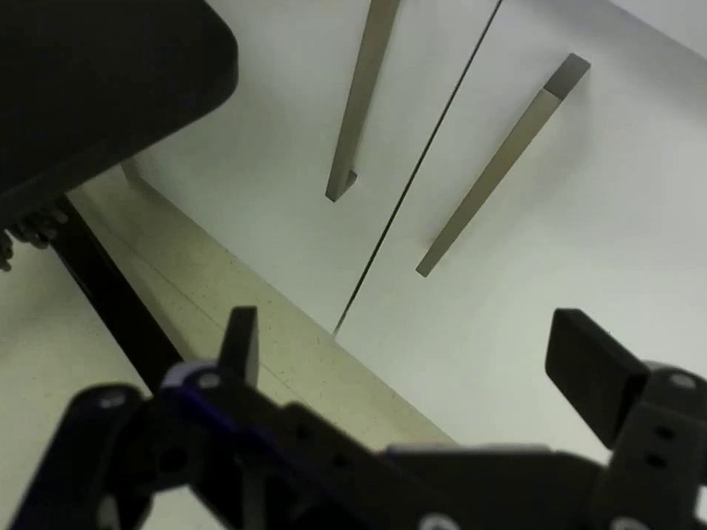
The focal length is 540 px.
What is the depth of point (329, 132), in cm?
49.5
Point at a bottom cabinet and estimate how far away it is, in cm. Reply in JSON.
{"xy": [635, 220], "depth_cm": 32.8}
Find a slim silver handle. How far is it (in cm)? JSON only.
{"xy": [487, 180], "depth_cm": 34.4}
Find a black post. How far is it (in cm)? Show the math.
Position in the image: (111, 294)
Edge pixels: (92, 306), (127, 282)
Size in the image = √((127 - 92)² + (306 - 282)²) = 42 px
True size ≈ 8.1 cm
Distance = focal length × true size / size in the image = 540 × 8.1 / 42 = 104.1 cm
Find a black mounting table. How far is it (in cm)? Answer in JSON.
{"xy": [46, 81], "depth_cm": 21.7}
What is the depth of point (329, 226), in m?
0.640
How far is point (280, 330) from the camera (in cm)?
109.1
